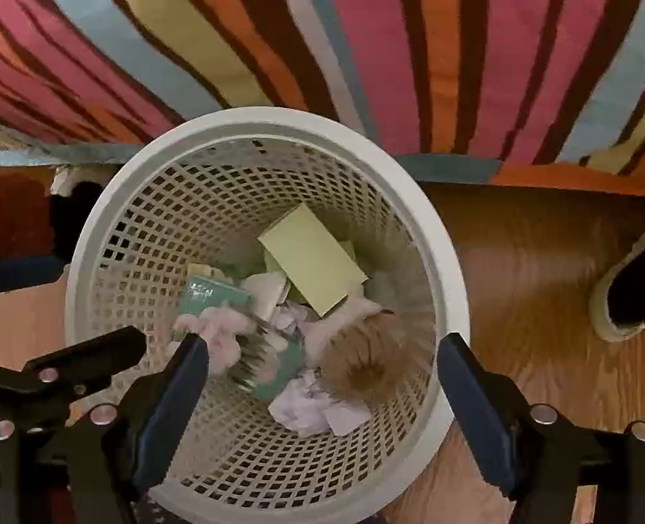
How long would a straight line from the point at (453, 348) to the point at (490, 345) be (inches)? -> It comes to 11.3 inches.
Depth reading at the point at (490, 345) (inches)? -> The depth is 13.9 inches.
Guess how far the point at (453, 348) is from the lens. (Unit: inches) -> I'd estimate 4.2 inches.
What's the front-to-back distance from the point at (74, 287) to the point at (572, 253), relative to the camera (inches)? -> By about 5.1 inches.
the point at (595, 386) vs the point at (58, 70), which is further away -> The farther one is the point at (595, 386).
